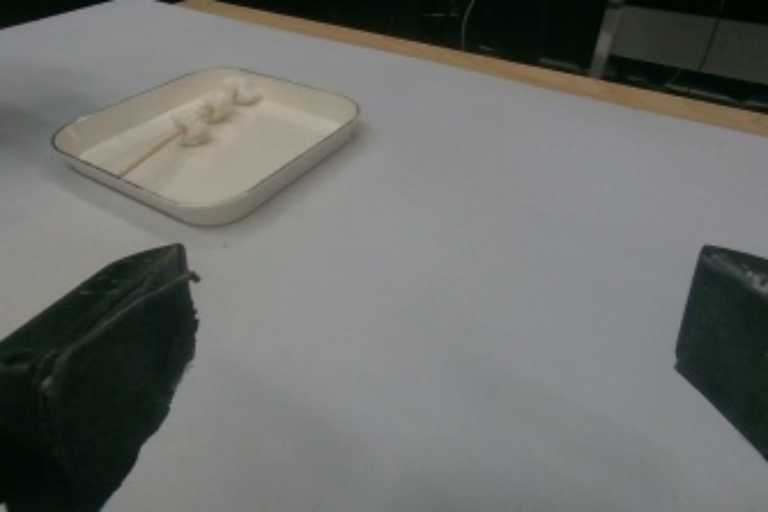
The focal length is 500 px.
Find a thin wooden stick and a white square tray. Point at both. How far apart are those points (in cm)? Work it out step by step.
Thin wooden stick: at (178, 132), depth: about 33.9 cm
White square tray: at (210, 182), depth: about 29.2 cm
Gap across the image: about 5.5 cm
Depth gap = 33.9 - 29.2 = 4.7 cm
Distance = sqrt(gap across the image^2 + depth gap^2) = sqrt(5.5^2 + 4.7^2) = 7.2 cm
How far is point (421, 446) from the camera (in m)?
0.170
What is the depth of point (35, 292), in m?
0.224
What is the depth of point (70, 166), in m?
0.308
